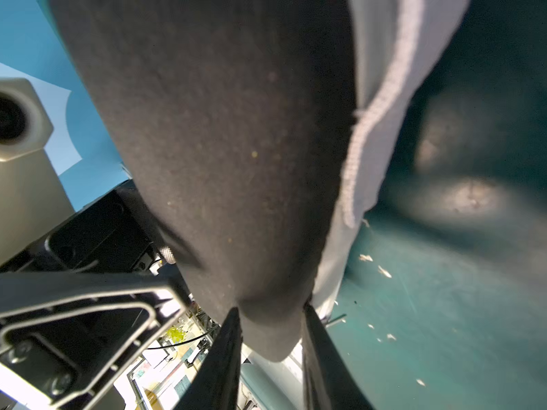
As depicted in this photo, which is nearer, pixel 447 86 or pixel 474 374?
pixel 447 86

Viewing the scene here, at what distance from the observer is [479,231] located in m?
0.07

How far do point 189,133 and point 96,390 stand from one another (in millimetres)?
118

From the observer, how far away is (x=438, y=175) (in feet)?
0.24

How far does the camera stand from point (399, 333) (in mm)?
128

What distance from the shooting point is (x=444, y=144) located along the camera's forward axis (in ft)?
0.22

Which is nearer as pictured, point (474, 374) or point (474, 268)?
point (474, 268)

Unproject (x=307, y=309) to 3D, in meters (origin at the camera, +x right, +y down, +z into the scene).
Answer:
(0.013, 0.038, 0.093)

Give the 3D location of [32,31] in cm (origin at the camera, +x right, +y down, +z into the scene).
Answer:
(-38.3, -25.7, 33.9)

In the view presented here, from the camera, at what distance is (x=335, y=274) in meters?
0.09

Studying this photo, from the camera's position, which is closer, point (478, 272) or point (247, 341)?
point (478, 272)

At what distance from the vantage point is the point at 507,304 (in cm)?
8.0

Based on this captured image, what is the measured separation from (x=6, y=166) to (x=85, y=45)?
0.330 ft

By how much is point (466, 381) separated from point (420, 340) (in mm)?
22

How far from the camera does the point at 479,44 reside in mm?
52

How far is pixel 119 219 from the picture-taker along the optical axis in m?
0.15

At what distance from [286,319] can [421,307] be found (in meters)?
0.06
